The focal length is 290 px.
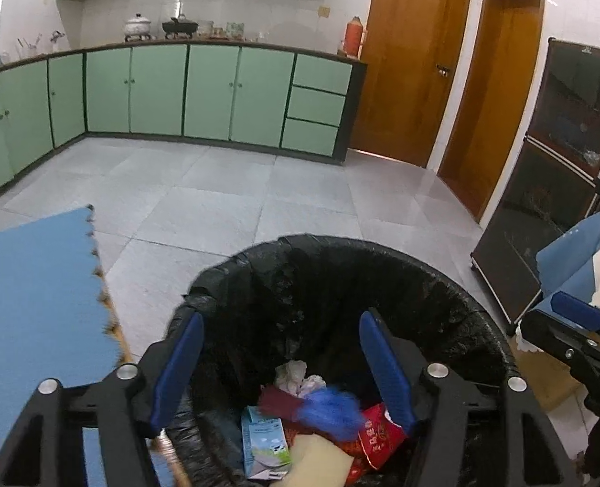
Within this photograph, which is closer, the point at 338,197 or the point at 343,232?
the point at 343,232

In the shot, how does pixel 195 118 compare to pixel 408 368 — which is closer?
pixel 408 368

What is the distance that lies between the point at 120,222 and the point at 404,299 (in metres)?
1.167

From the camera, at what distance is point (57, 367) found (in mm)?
157

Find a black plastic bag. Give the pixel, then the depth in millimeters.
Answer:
[449, 294], 308 millimeters

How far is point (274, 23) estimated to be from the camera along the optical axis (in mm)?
1795

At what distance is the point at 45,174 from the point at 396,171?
252.4 centimetres

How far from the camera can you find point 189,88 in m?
1.658

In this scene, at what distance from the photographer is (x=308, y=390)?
374mm

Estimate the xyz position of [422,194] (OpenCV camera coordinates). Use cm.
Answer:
(86.8, -34.1, 192.3)

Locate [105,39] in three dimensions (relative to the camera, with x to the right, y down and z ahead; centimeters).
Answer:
(-172.7, -185.1, 171.0)

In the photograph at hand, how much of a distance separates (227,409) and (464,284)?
3.995 feet

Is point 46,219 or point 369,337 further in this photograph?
point 46,219

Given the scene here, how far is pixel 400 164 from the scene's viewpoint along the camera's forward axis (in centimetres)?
238.1

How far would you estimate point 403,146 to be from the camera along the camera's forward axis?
2.395 m

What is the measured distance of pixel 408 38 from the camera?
6.004ft

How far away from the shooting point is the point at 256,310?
28.5cm

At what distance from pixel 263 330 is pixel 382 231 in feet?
3.912
